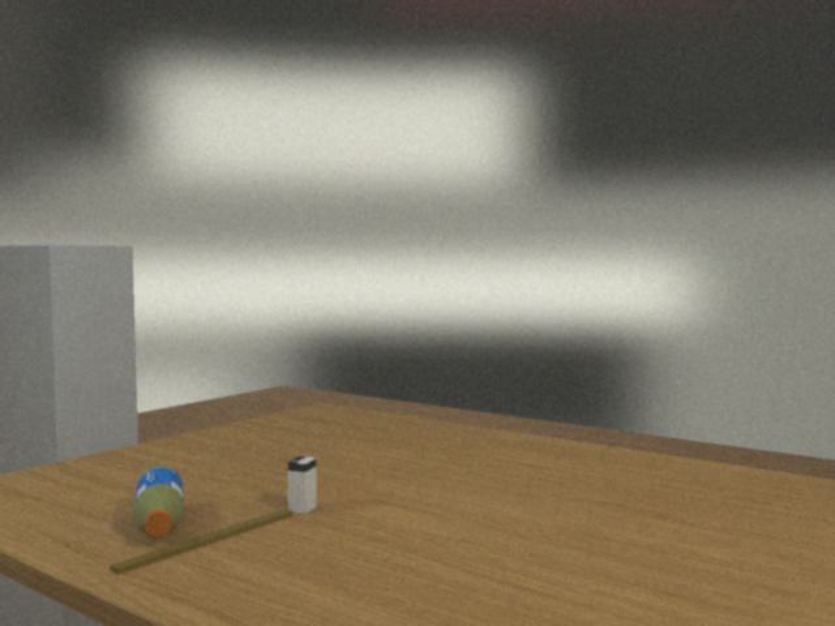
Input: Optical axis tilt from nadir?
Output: 86°
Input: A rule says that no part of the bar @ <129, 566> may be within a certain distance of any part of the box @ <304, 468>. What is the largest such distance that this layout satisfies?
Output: 8 mm
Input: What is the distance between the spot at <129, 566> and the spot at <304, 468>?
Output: 252 mm
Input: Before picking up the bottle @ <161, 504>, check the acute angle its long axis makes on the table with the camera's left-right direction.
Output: 72°
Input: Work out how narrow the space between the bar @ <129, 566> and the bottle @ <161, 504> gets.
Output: 15 mm
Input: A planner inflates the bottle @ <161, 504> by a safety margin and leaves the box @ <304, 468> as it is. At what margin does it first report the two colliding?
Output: 134 mm
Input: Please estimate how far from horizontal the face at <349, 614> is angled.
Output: 0°
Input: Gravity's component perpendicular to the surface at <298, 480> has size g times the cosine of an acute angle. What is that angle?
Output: 90°
